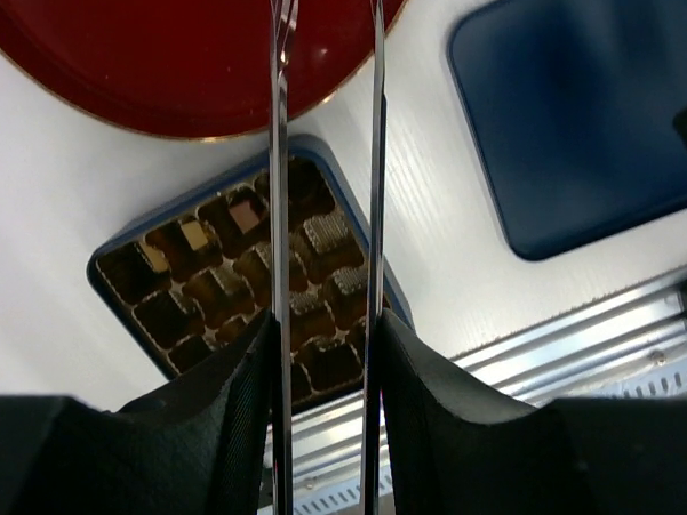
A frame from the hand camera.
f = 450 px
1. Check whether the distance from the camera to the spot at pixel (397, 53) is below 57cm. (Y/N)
Y
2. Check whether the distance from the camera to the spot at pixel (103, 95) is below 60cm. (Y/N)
Y
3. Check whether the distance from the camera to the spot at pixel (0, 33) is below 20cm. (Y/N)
N
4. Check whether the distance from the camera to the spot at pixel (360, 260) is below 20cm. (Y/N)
N
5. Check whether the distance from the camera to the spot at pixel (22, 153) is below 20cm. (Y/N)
N
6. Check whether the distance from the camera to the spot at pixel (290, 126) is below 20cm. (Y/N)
N
